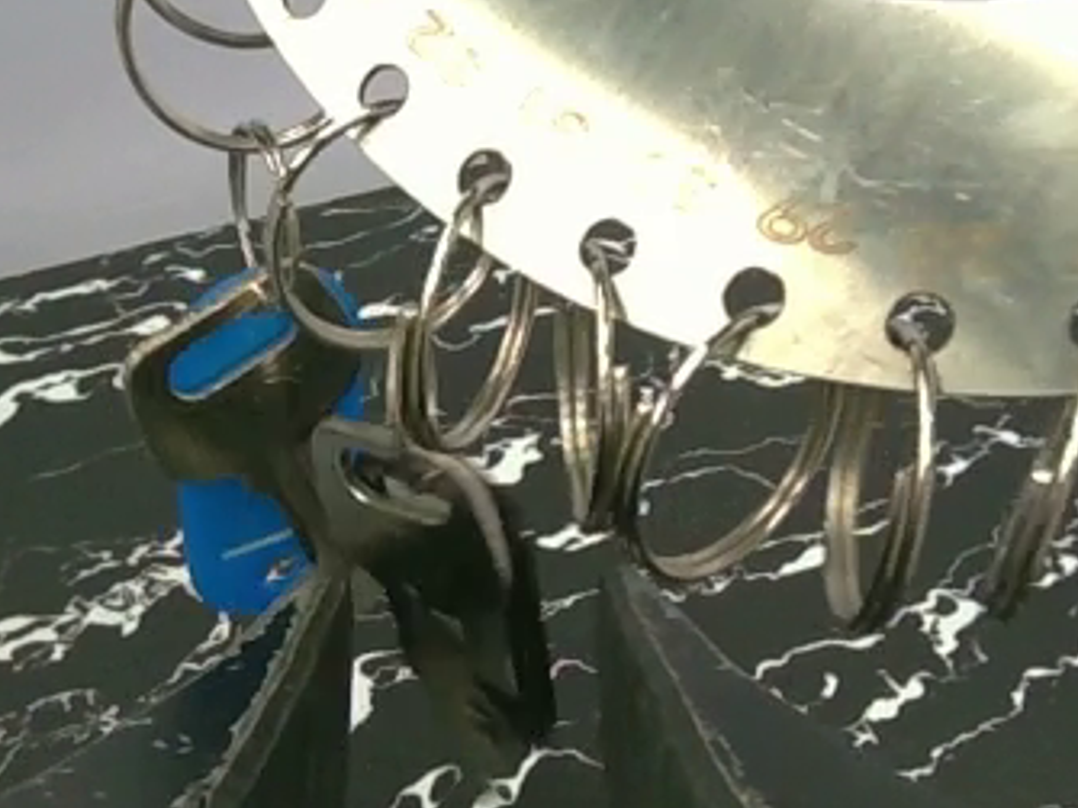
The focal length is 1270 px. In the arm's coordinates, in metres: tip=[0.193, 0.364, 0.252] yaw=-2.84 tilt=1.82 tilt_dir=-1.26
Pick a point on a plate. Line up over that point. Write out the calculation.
Plate: at (796, 69)
Spot straight below the gripper: (470, 599)
Gap right in the picture ~ 0.020 m
Gap up in the picture ~ -0.024 m (as if seen from straight overhead; perspective puts the point's pixel above the landing spot)
Picture right, in the arm's axes = (cos(yaw), sin(yaw)) = (cos(-2.84), sin(-2.84)) = (-0.955, -0.297)
Picture up, in the arm's axes = (-sin(yaw), cos(yaw)) = (0.297, -0.955)
Move = gap right * picture right + gap up * picture up = 0.020 * (-0.955, -0.297) + (-0.024) * (0.297, -0.955) = (-0.026, 0.017) m
Target = tip + move = (0.193, 0.364) + (-0.026, 0.017) = (0.167, 0.381) m
Length of the move = sqrt((-0.026)**2 + 0.017**2) = 0.031 m
Already lined up (within 0.02 m)? 0.031 >= 0.02, so no
